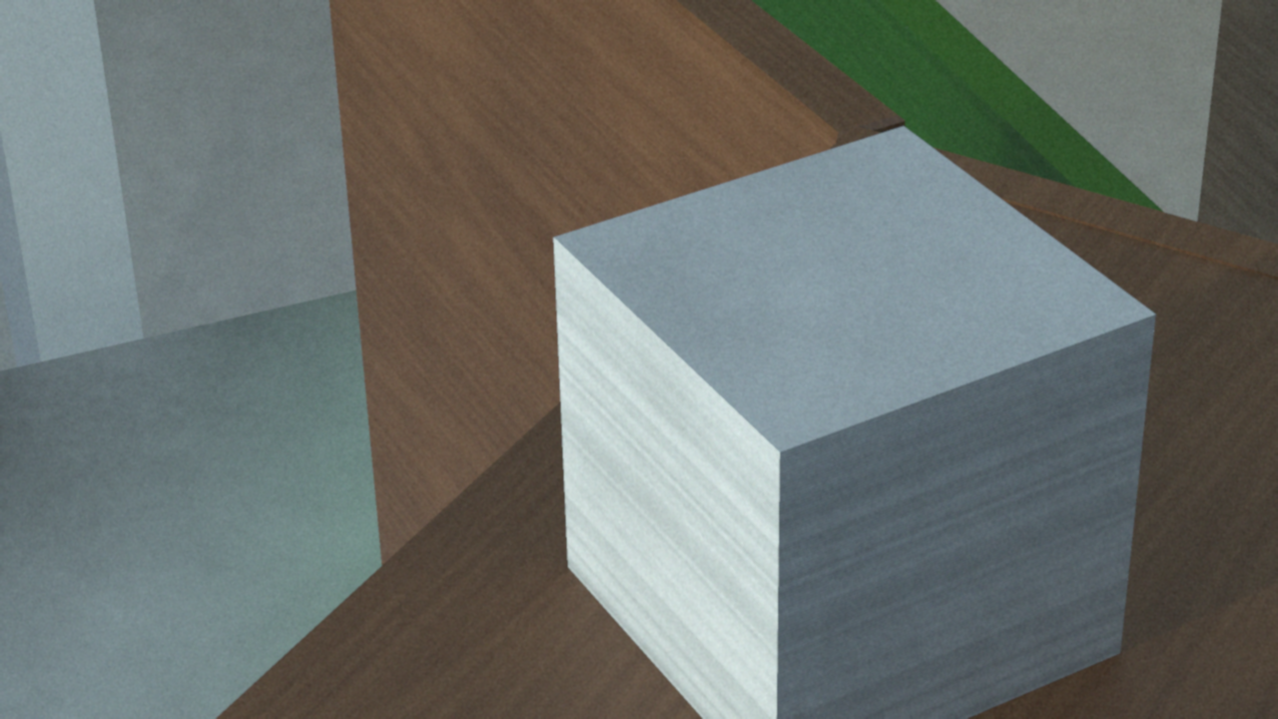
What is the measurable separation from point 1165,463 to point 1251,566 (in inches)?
0.97

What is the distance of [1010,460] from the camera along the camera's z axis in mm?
327

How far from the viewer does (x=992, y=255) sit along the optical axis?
33.9 centimetres

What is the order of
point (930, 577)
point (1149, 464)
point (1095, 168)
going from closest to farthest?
1. point (930, 577)
2. point (1149, 464)
3. point (1095, 168)

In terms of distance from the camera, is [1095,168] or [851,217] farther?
[1095,168]

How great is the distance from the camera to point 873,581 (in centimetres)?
32.5

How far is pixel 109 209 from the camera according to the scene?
205.4 centimetres

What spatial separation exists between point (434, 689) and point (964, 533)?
73 mm

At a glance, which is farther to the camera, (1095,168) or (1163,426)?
(1095,168)

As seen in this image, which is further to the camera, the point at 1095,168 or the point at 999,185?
the point at 1095,168

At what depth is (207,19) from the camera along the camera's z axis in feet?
10.686

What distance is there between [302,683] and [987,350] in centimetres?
10.1

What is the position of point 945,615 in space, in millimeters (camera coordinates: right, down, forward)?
(37, 31, 335)

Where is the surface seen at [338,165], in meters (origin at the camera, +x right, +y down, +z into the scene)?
(-0.324, -0.210, 2.971)

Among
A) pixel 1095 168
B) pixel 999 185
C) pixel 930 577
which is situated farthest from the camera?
pixel 1095 168

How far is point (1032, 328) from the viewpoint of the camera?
0.325 metres

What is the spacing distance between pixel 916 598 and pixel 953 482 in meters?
0.016

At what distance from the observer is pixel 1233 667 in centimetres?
35.5

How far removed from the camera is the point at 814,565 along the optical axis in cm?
31.8

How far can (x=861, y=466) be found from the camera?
31.4cm

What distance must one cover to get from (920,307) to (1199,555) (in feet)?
0.228

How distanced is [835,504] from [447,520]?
0.276ft

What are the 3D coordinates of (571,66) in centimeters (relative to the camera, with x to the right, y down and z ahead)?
(-1.4, -6.0, 56.1)
